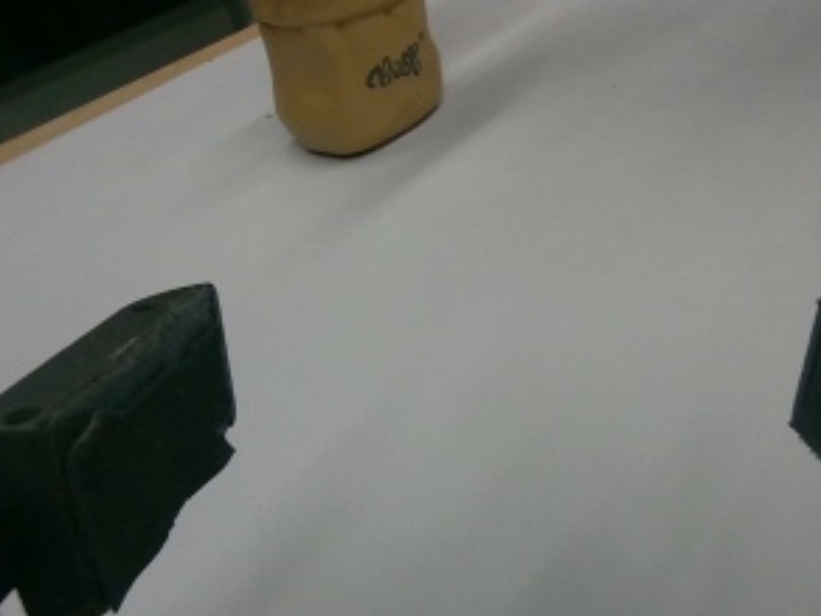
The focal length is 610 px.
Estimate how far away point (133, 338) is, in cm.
7.6
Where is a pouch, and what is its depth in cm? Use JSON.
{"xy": [352, 71], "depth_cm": 26.5}
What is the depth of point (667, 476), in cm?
15.1
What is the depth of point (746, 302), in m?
0.190
